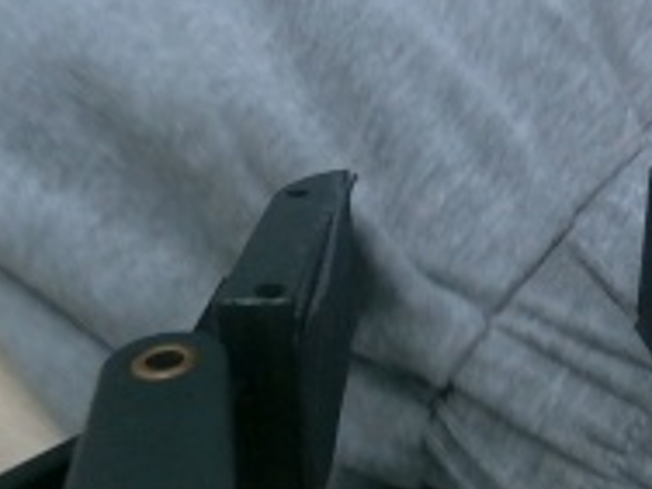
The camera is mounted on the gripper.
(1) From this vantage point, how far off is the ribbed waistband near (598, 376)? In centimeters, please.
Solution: 9.7 cm.
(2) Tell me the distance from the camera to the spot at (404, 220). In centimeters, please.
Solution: 11.2 cm.
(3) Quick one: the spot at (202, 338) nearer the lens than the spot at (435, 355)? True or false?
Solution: True.
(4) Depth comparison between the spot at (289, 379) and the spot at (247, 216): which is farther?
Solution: The spot at (247, 216).
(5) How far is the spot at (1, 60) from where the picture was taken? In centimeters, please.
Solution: 12.7 cm.
